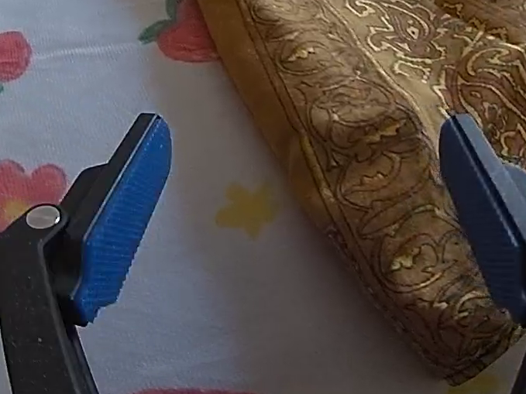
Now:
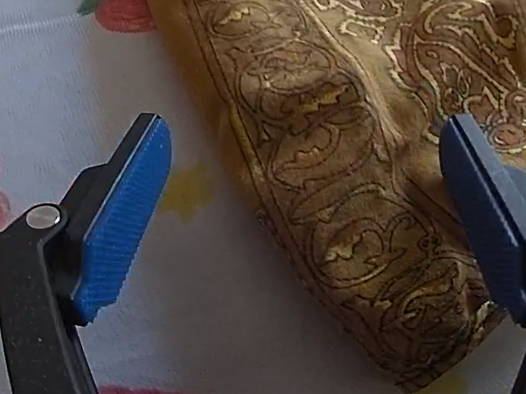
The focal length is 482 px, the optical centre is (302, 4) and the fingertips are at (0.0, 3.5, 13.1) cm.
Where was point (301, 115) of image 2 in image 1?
[365, 145]
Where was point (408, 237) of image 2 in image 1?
[458, 250]
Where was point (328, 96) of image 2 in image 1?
[389, 129]
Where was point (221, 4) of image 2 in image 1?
[288, 42]
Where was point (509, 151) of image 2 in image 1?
out of view
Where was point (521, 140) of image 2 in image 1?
out of view
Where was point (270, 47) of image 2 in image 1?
[336, 84]
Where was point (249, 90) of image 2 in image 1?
[319, 121]
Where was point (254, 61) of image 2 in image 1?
[322, 96]
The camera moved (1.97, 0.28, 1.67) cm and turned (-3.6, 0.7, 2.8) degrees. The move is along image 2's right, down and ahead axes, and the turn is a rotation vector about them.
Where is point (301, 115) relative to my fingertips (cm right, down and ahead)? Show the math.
In image 1: (365, 145)
Lens distortion: small
With the camera's turn undone = (365, 145) rotated by (3.6, -0.7, -2.8) degrees = (364, 109)
Disparity in x = 364 − 301 = 63 px
Pixels from centre = 364 − 302 = 62 px
Depth = (focal length × move right − pixels from centre × move ahead) / disparity = (482 × 1.97 − 62 × 1.67) / 63 = (949.54 − 103.54) / 63 = 846 / 63 = 13.4 cm
Right of the camera = (x − centre x) × depth / focal length = (301 − 302) × 13.4 / 482 = 0.0 cm
Down from the camera = (y − centre y) × depth / focal length = (115 − 4) × 13.4 / 482 = 3.1 cm
From the fingertips = (right, down, depth) − fingertips = (0.0, 3.1, 13.4) − (0.0, 3.5, 13.1) = (0.0, -0.4, 0.3) cm
Would the fingertips close on that exact spot? yes
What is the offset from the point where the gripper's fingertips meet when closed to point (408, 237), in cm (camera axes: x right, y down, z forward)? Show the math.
In image 1: (458, 250)
Lens distortion: too large to triangulate
Depth ≈ 10.2 cm
Right of the camera ≈ 2.5 cm
Down from the camera ≈ 5.5 cm
From the fingertips = (right, down, depth) − fingertips = (2.5, 5.5, 10.2) − (0.0, 3.5, 13.1) = (2.5, 2.0, -2.9) cm
Would the fingertips close on that exact spot? maybe
